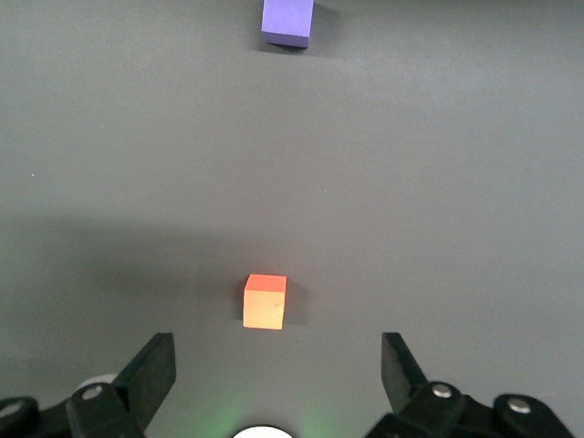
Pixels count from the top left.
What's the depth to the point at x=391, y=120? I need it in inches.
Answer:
20.5
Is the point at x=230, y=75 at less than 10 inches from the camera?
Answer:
No
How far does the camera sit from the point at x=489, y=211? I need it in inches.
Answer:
21.5
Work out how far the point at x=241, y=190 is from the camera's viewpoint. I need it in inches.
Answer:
21.6
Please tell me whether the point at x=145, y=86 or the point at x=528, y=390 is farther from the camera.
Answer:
point at x=528, y=390
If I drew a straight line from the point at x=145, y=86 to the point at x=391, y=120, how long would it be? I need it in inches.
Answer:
14.4
